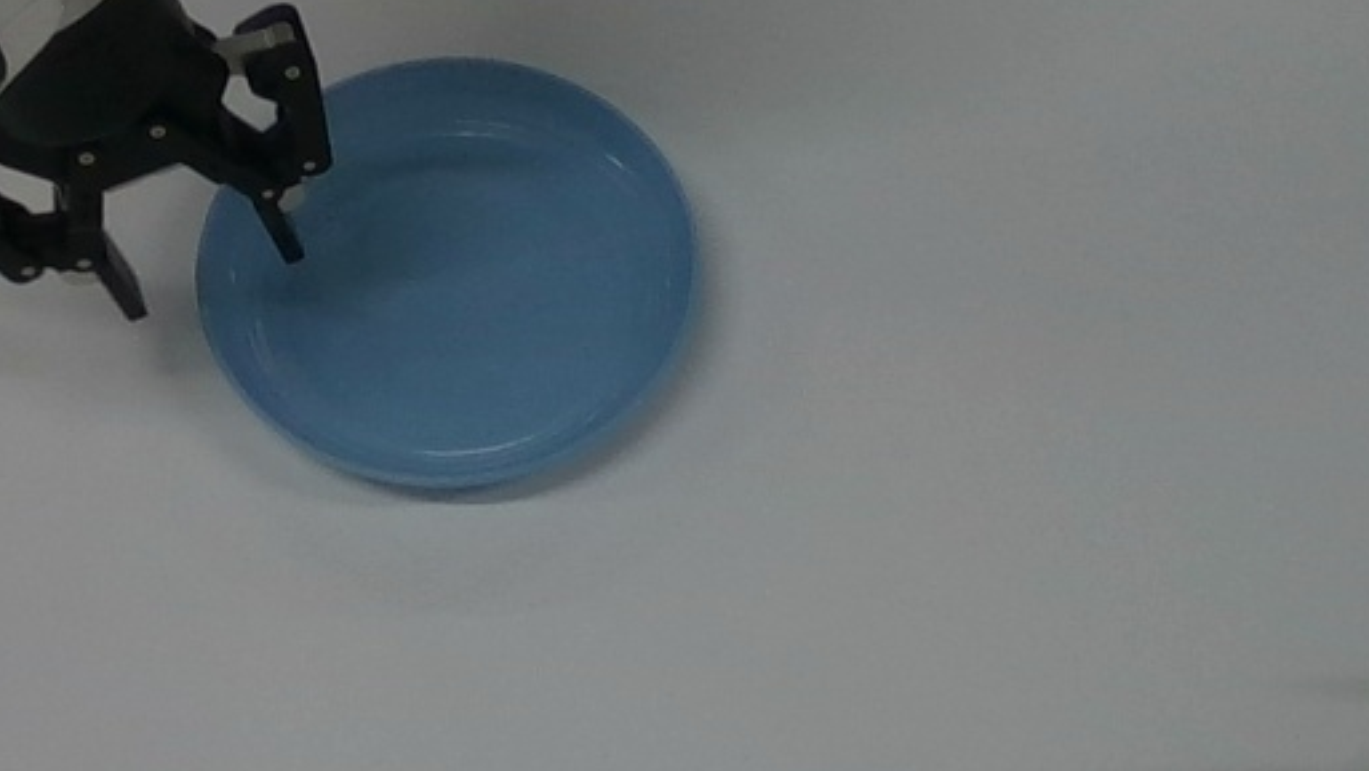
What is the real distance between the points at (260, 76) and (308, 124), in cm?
2.5
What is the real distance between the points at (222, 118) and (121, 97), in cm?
8.2
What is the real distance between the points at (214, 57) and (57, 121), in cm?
6.5
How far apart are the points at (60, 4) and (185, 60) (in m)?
0.08
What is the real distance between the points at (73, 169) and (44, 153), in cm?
1.2
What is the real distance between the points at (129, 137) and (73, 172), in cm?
2.3
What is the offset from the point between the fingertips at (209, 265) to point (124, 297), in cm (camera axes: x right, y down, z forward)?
-2.8, 1.4, -1.7
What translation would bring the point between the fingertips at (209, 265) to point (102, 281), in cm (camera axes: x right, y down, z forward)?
-3.4, 0.9, -2.3
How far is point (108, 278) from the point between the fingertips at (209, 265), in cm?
4.3
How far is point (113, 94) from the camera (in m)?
0.75
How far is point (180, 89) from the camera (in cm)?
79.6
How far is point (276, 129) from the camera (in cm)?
85.0
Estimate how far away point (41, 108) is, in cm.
74.7
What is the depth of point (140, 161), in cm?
81.9
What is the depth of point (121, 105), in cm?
75.8
